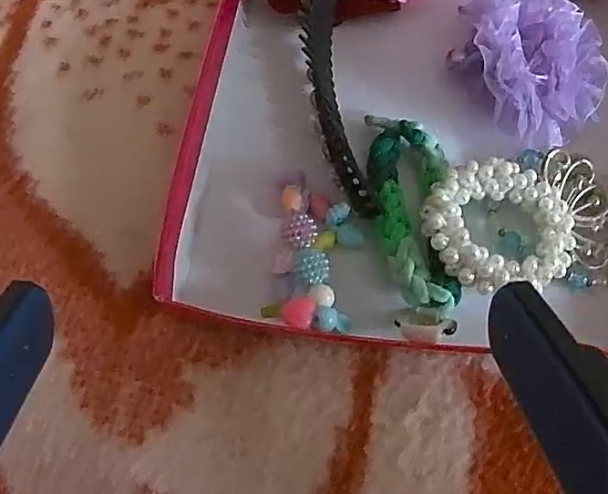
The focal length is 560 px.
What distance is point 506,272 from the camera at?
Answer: 0.187 metres
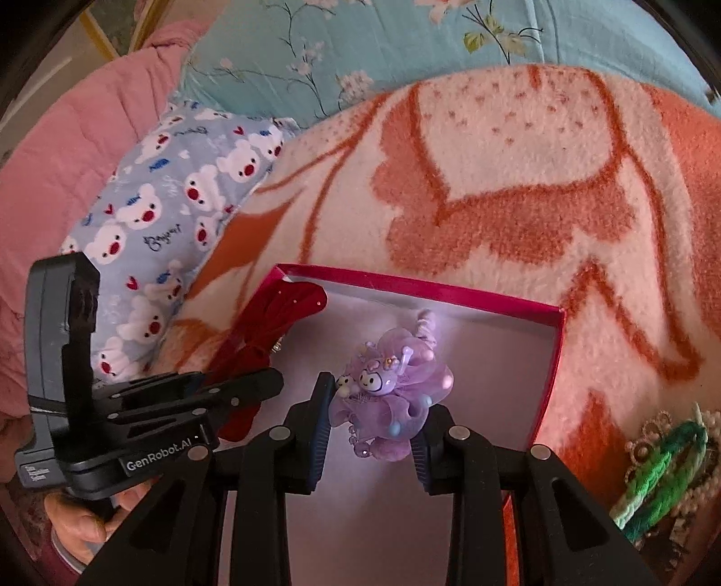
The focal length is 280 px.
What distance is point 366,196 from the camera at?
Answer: 0.240 metres
